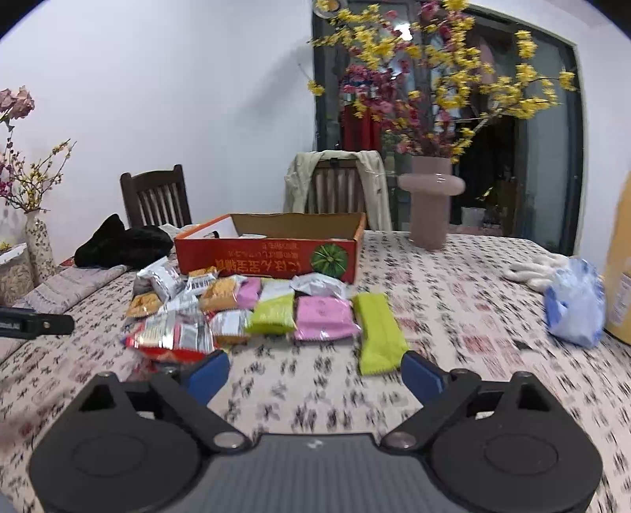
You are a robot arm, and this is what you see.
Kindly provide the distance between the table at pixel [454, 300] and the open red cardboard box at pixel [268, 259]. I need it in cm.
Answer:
My estimate is 28.8 centimetres.
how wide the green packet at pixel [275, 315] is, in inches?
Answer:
Around 1.9 inches, I'd say.
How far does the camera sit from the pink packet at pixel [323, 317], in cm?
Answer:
That's 32.1 centimetres.
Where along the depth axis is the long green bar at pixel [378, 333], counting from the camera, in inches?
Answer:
Roughly 11.4 inches.
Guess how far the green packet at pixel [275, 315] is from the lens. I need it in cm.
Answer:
Looks like 31.3 centimetres.
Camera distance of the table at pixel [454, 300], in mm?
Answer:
Approximately 387 millimetres.
